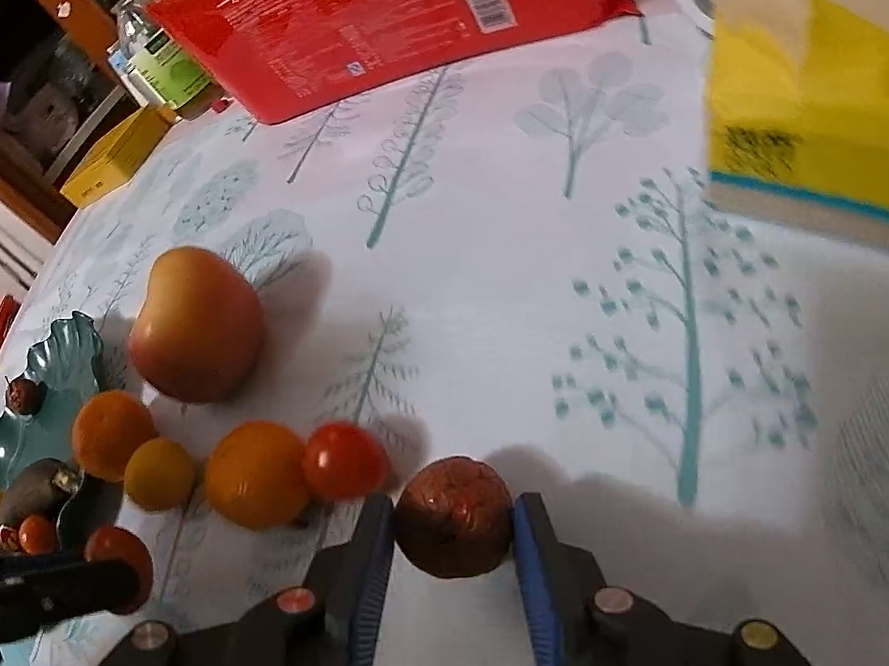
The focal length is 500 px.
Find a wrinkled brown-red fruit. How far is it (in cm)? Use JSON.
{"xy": [454, 527], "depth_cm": 11.5}
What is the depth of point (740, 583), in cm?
10.8
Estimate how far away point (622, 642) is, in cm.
6.9
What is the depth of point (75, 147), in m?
1.010
